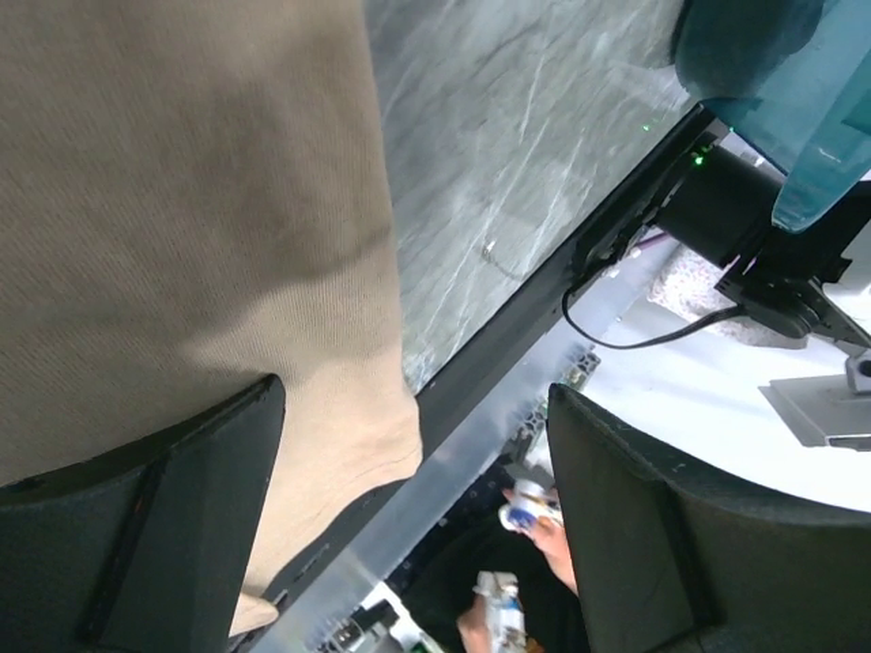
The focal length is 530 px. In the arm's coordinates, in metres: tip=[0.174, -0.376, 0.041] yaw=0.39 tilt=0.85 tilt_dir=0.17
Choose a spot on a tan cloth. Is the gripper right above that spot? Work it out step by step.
Tan cloth: pixel (177, 204)
Where the gripper would land: (352, 341)
Error right in the picture ≈ -0.022 m
Error up in the picture ≈ 0.071 m
Picture right, in the arm's axes = (cos(yaw), sin(yaw)) = (cos(0.39), sin(0.39)) = (0.925, 0.380)
Picture up, in the arm's axes = (-sin(yaw), cos(yaw)) = (-0.380, 0.925)
Move = error right * picture right + error up * picture up = -0.022 * (0.925, 0.380) + 0.071 * (-0.380, 0.925) = (-0.047, 0.057) m
New position = tip + move = (0.174, -0.376) + (-0.047, 0.057) = (0.127, -0.319) m
Distance to move = sqrt((-0.047)^2 + 0.057^2) = 0.074 m
Lined up (within 0.02 m)? 0.074 >= 0.02, so no
